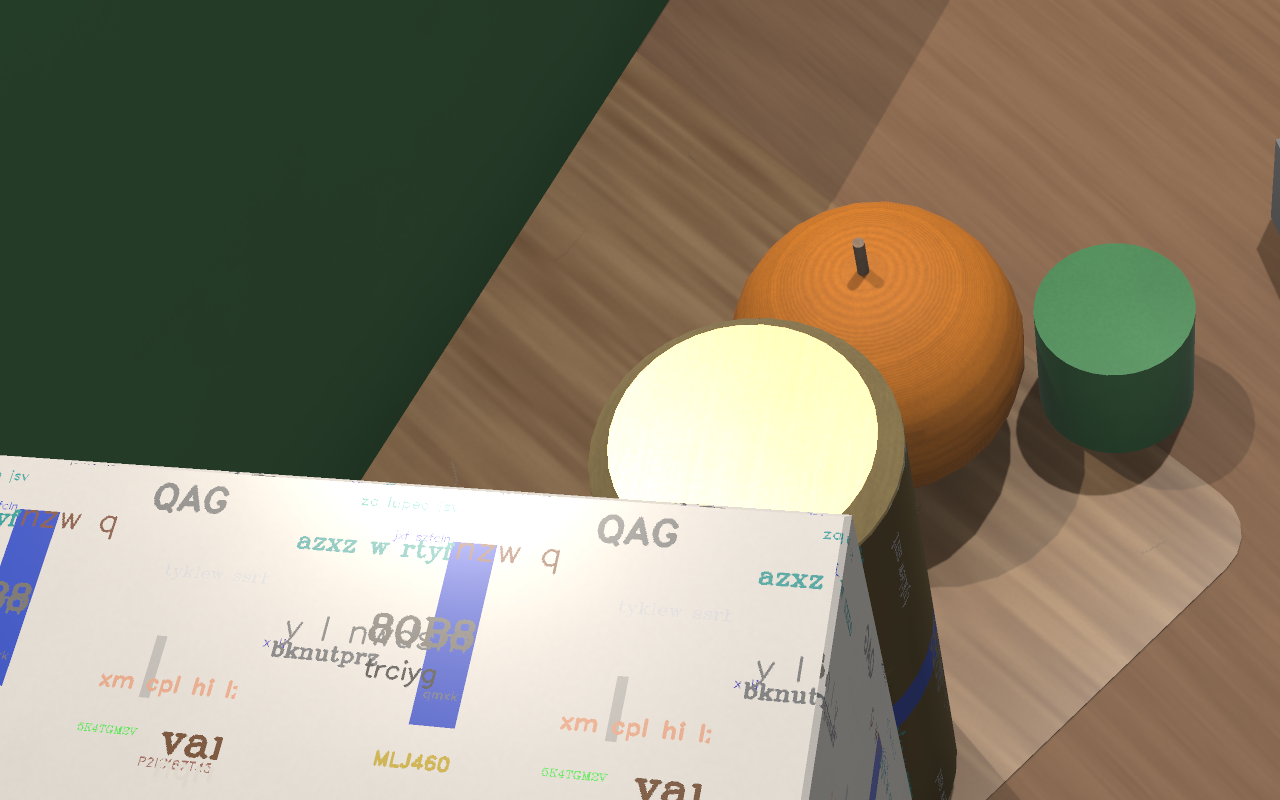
How far is the spot at (366, 73) from me, looking through this camera in centimeters? No need to be exact.
=> about 52 centimeters
The spot at (431, 722) or the spot at (467, 18), farther from camera?
=> the spot at (467, 18)
Range to the cylinder at (1115, 347) in centimeters? No need to be exact.
=> about 52 centimeters
